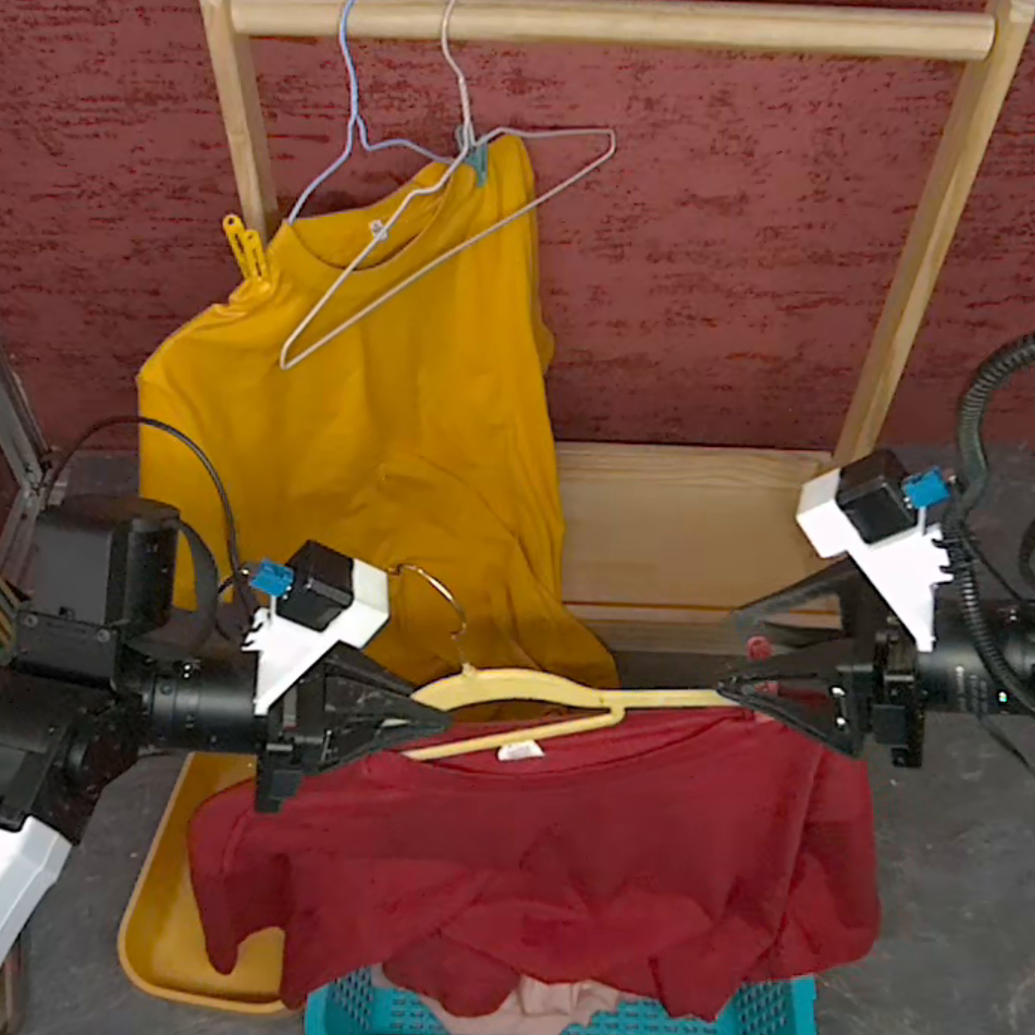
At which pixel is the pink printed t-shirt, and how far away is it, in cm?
(537, 1013), 80.8 cm
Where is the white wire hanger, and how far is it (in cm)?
(515, 213), 91.4 cm
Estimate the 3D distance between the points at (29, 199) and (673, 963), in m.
0.881
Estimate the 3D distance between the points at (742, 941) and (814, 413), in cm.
63.4
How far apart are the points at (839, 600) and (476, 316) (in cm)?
51.1
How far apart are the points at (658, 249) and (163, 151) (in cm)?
46.5
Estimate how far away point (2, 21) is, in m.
0.888
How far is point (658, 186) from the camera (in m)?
0.988
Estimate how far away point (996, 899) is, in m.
0.915
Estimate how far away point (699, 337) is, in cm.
112.8
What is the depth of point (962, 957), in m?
0.887
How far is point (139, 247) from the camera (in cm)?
104.7
